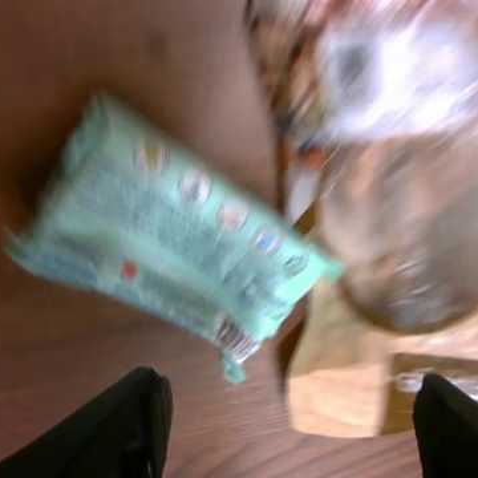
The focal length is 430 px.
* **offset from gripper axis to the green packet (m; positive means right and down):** [-0.053, -0.002]
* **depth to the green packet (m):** 0.165
